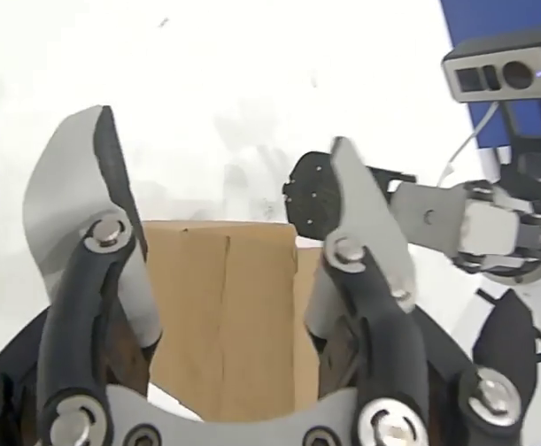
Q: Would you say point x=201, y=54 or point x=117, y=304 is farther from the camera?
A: point x=201, y=54
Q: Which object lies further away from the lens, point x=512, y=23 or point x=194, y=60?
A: point x=512, y=23
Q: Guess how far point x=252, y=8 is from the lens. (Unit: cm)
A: roughly 32.8cm
